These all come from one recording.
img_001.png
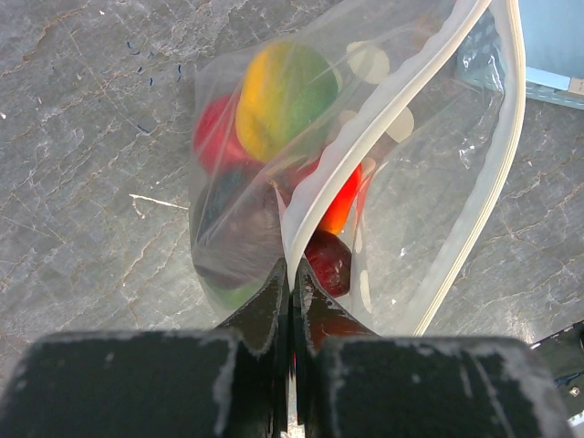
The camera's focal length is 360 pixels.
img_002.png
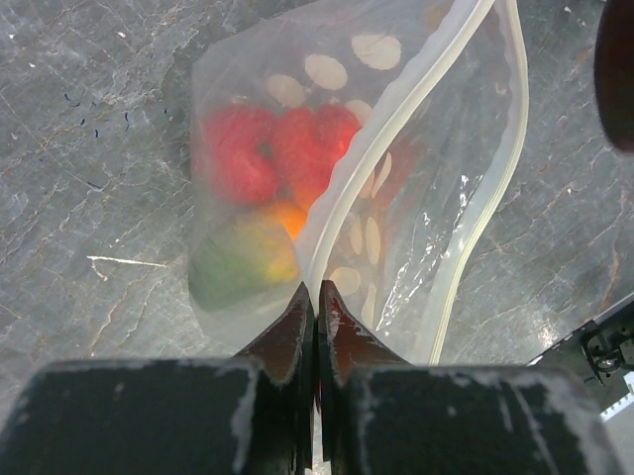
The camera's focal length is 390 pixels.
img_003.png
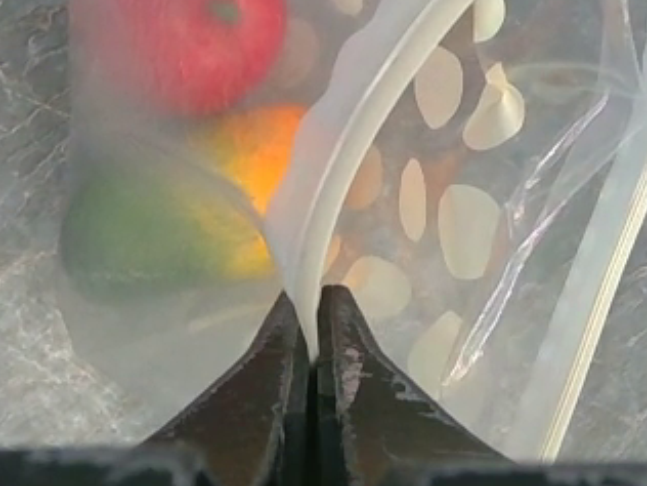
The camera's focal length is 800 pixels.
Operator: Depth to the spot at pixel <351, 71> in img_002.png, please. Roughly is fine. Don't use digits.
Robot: fourteen inches
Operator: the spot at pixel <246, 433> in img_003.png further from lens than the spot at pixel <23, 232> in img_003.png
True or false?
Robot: false
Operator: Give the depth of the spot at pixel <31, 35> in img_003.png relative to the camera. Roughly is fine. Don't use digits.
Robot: thirteen inches
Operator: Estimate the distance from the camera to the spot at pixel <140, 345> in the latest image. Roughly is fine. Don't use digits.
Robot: fourteen inches
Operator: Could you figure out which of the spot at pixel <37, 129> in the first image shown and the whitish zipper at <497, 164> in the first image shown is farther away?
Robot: the whitish zipper at <497, 164> in the first image shown
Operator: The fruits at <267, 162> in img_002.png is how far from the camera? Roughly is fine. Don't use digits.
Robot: thirteen inches
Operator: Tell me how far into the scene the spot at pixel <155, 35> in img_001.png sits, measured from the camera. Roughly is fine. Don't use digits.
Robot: twelve inches
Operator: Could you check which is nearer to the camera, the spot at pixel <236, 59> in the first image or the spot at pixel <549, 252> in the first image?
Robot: the spot at pixel <236, 59> in the first image
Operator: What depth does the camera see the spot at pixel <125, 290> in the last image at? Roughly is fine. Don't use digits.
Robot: fourteen inches
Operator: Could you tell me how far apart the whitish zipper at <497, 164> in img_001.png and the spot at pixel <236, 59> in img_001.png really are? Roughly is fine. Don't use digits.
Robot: eleven inches
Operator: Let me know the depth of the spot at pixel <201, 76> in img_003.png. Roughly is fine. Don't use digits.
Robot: thirteen inches
